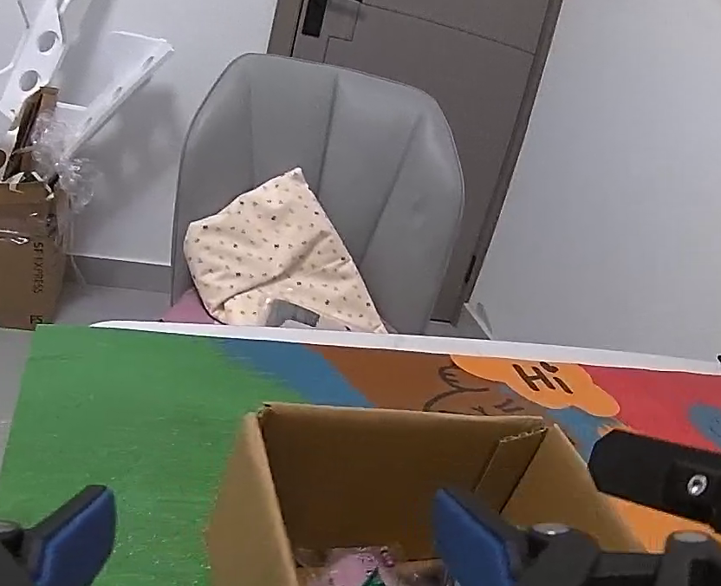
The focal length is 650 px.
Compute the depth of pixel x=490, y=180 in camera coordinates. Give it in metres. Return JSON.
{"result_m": 2.16}

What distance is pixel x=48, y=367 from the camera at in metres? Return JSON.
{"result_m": 0.40}

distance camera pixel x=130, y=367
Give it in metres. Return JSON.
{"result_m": 0.43}

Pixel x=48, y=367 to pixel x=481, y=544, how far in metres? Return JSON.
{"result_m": 0.37}

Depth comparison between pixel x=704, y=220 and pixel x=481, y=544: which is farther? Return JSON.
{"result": "pixel x=704, y=220"}

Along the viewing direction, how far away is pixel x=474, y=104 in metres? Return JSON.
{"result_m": 2.02}

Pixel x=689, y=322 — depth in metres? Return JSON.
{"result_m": 1.34}

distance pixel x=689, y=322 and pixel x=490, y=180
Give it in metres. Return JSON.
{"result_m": 0.98}

